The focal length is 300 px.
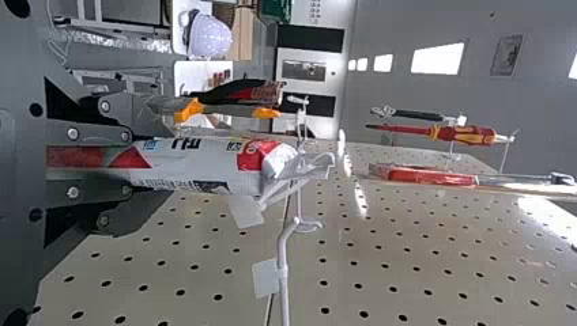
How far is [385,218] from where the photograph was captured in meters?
0.36

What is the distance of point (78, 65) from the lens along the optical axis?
178.7cm

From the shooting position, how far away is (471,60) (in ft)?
7.40

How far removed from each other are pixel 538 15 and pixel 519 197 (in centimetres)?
177.9

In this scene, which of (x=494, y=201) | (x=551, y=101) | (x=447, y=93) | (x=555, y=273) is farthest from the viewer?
(x=447, y=93)

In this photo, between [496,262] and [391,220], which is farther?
[391,220]

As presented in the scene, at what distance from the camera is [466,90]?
231.0cm

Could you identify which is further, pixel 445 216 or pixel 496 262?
pixel 445 216

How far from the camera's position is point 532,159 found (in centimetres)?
157.7

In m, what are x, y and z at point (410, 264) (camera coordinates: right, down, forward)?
(0.110, 0.097, 0.277)

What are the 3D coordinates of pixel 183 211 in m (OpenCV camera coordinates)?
(-0.124, 0.056, 0.333)

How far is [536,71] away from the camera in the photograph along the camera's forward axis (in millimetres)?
1596

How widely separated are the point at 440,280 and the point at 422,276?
0.049ft

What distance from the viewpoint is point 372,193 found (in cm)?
42.0

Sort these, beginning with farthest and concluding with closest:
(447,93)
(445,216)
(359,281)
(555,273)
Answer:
1. (447,93)
2. (445,216)
3. (555,273)
4. (359,281)

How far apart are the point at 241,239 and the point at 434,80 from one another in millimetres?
3078

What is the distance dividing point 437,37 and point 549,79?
5.246 ft

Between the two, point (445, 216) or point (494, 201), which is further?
point (494, 201)

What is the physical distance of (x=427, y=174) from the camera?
271 mm

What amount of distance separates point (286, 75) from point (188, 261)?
8697mm

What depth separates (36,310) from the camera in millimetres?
201

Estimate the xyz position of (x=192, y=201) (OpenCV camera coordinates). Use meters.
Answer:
(-0.121, 0.048, 0.355)

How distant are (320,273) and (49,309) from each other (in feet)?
0.65
